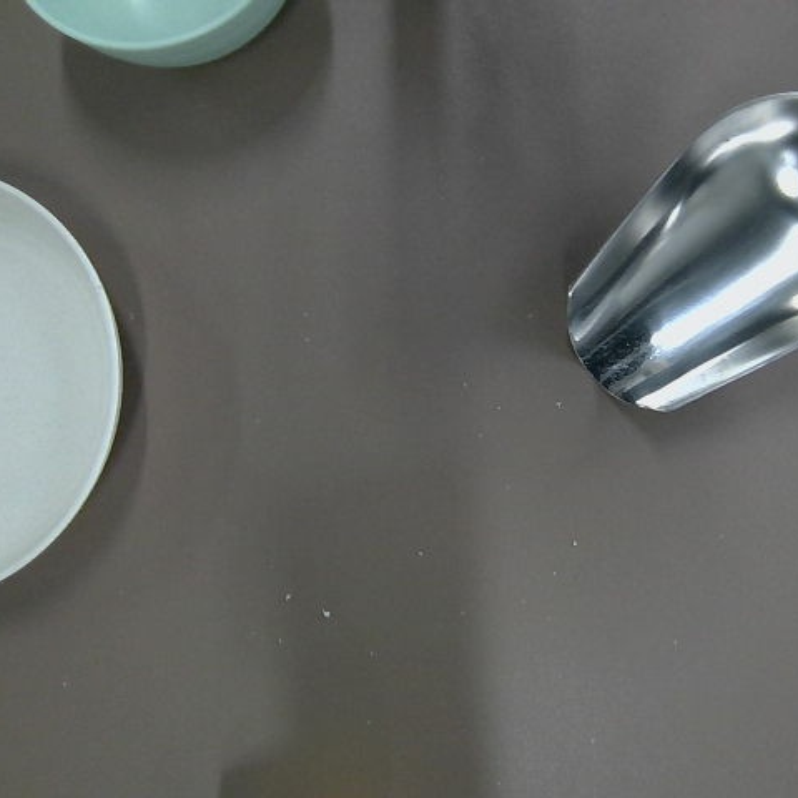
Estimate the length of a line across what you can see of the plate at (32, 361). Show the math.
Real span ≈ 16.3 cm
Opposite edges: (31, 200), (31, 559)
Apparent span = 559 − 200 = 359 px
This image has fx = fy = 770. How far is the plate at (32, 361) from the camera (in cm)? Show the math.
Distance from the camera = focal length × real span ÷ apparent span = 770 × 16.3 ÷ 359 = 35.0 cm
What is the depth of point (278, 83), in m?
0.37
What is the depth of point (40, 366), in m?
0.37
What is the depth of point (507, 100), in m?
0.36
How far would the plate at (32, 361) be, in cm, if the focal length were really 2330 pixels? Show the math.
Distance from the camera = focal length × real span ÷ apparent span = 2330 × 16.3 ÷ 359 = 105.8 cm
